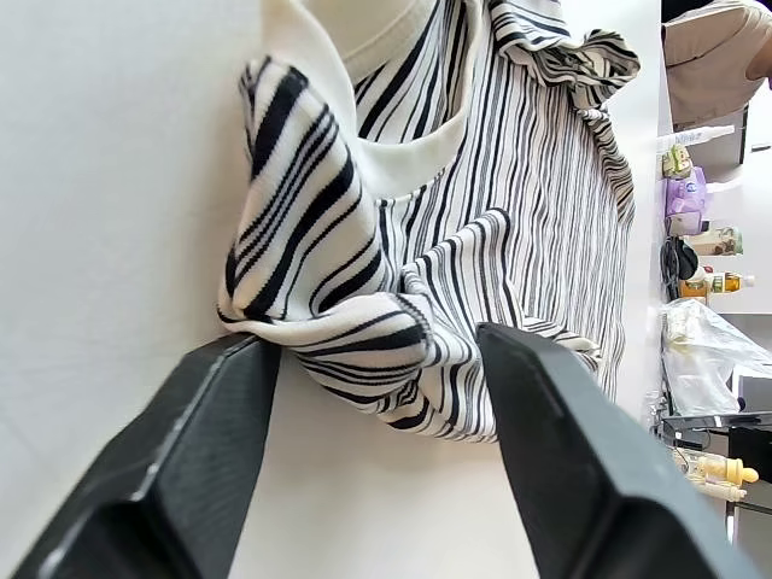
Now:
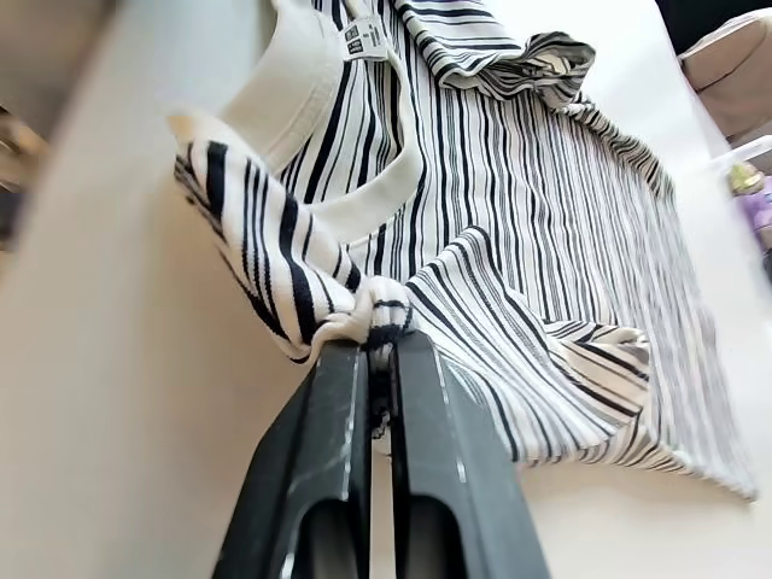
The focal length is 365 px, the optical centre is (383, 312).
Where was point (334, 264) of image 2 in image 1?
moved
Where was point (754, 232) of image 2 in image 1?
[666, 216]
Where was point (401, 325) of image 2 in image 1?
moved
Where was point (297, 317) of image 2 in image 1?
moved
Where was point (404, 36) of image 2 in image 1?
out of view
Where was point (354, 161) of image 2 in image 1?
moved
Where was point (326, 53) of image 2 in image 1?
out of view
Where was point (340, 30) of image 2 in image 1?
out of view
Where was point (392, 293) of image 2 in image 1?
moved
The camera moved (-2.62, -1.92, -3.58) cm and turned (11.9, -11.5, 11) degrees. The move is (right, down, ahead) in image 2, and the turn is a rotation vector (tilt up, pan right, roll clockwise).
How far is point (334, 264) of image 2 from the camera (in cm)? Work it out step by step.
In image 1: it moved, so can't triangulate
Estimated depth ≈ 10.7 cm
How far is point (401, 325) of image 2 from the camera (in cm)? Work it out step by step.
In image 1: it moved, so can't triangulate
Estimated depth ≈ 8.3 cm
